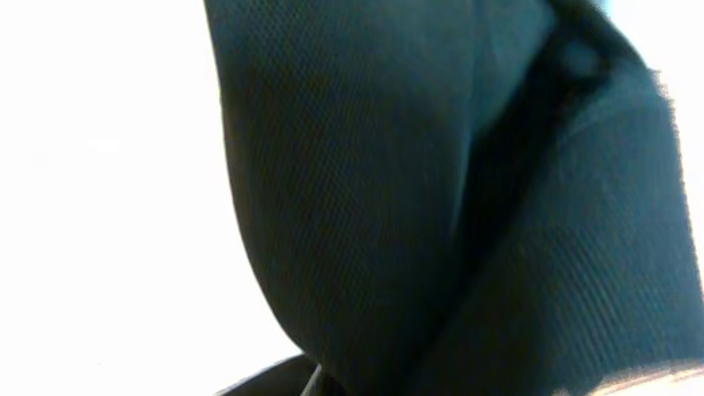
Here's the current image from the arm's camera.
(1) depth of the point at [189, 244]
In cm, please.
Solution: approx. 26.3 cm
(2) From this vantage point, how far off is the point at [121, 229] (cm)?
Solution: approx. 25.9 cm
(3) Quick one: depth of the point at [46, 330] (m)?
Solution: approx. 0.270 m
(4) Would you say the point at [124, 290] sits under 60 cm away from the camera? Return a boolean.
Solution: true
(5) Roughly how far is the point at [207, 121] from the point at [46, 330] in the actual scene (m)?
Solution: approx. 0.163 m
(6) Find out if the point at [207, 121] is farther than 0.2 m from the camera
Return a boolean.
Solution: true
